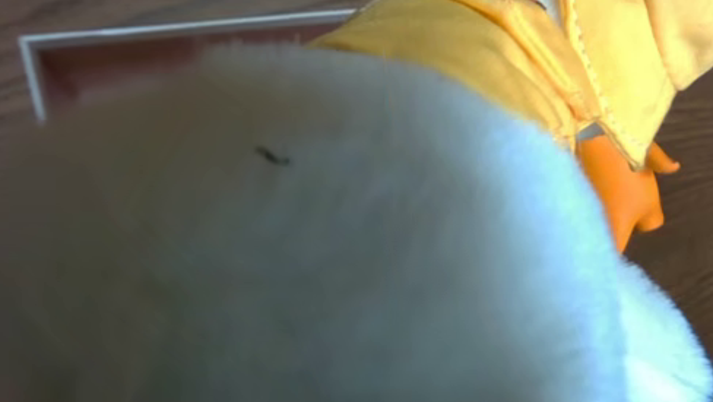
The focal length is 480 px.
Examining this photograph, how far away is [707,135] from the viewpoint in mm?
440

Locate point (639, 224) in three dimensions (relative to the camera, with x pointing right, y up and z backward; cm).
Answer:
(21.2, -1.8, -34.3)

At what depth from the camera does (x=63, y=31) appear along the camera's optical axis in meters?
0.274

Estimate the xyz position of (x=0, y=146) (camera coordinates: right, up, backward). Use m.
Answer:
(-0.191, 0.029, -0.264)

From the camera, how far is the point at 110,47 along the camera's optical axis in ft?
0.917

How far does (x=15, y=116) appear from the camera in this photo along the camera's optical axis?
26.6 centimetres

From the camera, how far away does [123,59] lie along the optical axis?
281 millimetres

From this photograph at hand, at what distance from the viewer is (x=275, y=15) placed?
1.019ft

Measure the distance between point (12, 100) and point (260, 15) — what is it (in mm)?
147

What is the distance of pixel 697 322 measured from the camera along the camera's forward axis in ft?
1.411

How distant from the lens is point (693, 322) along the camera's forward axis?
0.428 m

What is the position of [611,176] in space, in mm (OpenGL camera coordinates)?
(183, 18, -330)

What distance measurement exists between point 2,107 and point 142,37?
0.269 ft

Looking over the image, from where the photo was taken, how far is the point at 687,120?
0.431m
